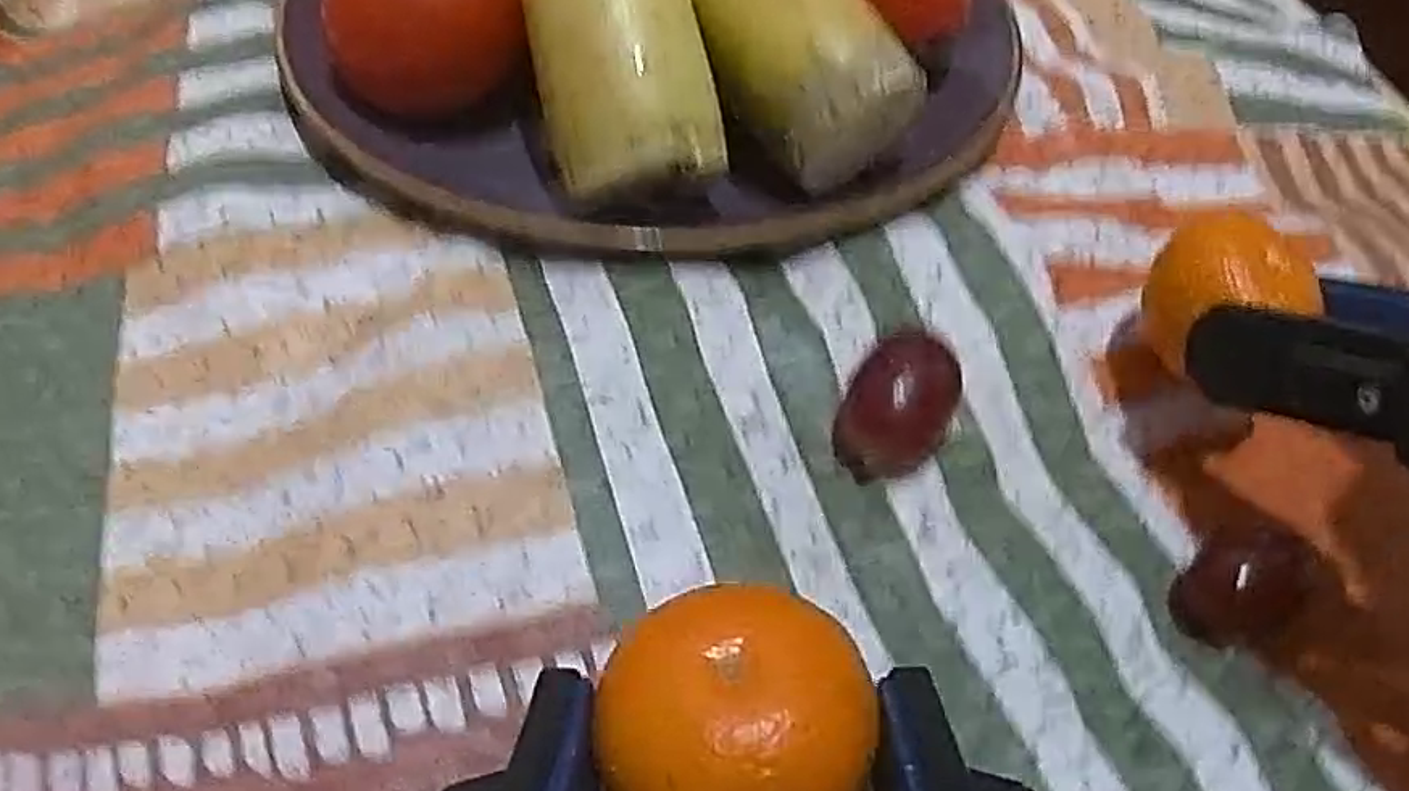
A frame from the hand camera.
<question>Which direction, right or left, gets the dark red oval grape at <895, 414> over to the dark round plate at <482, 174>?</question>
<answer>Left.</answer>
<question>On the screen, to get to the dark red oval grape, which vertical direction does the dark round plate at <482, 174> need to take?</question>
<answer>Down.</answer>
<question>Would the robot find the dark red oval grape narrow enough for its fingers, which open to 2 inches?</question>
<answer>Yep.</answer>
